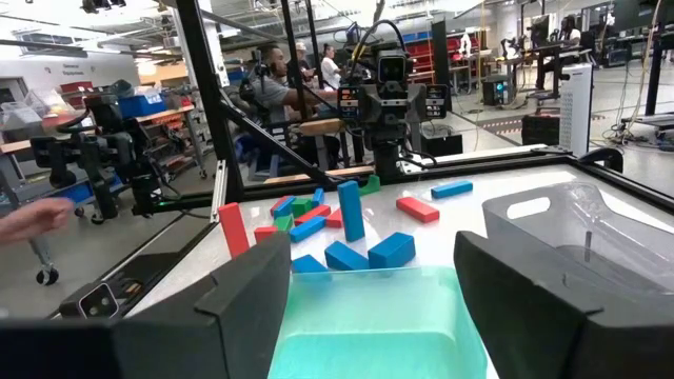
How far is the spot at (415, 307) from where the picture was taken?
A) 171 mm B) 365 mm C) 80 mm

B)

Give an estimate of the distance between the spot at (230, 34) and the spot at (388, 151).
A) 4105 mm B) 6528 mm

A)

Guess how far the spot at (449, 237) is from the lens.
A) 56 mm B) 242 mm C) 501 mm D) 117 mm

C)

